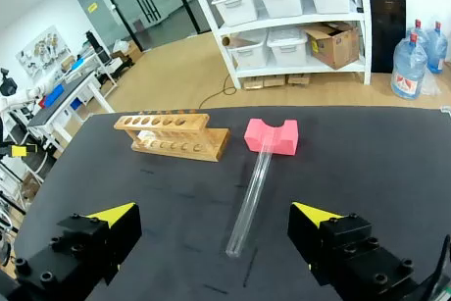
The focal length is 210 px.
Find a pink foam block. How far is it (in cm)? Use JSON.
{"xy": [283, 144], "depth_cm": 30.8}
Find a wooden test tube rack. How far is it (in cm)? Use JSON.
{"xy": [163, 137], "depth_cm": 44.8}
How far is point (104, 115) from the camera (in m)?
0.700
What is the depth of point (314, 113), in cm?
36.0
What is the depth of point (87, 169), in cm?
50.6
